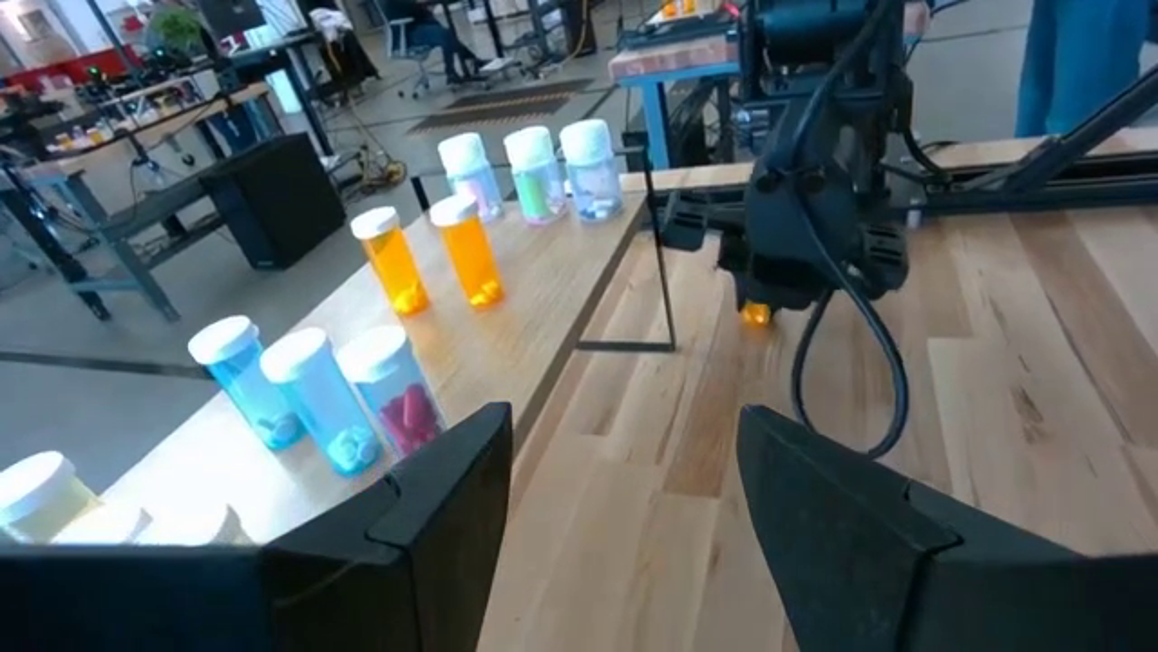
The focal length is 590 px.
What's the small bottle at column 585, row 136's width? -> 3.1 cm
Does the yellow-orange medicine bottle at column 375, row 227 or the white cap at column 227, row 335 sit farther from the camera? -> The yellow-orange medicine bottle
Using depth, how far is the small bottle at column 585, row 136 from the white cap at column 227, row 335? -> 24.5 cm
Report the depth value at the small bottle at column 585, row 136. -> 39.0 cm
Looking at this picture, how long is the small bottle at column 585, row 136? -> 6.6 cm
